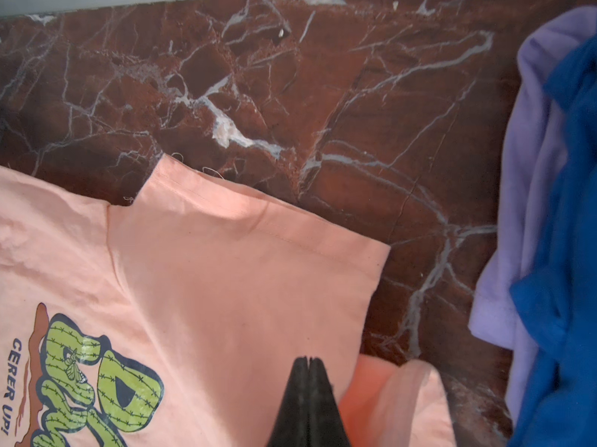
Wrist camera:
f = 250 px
Input: Give me the depth of pixel [545, 220]. Measure in centimetres. A rough figure will do.
Output: 12 cm.
Input: Is pixel [441, 160] nearer the camera than pixel [577, 86], or is it the reverse?
Output: Pixel [577, 86].
Input: Quick one: pixel [512, 319] nearer the lens than pixel [274, 199]?
Output: Yes.
Input: Estimate how far from the lens pixel [549, 193] is. Measure in centimetres. A rough figure will do.
Output: 12 cm.
Input: What is the distance between pixel [545, 220] and pixel [590, 352], measured point to point? Measure in centimetres. A rough figure will do.
Output: 6 cm.
Input: Distance of pixel [590, 352] from the lens? Measure in centimetres. A rough figure will do.
Output: 10 cm.
Input: how far pixel [274, 199] from pixel [577, 86]
Measure in centimetres. A rough figure will do.
Output: 17 cm.
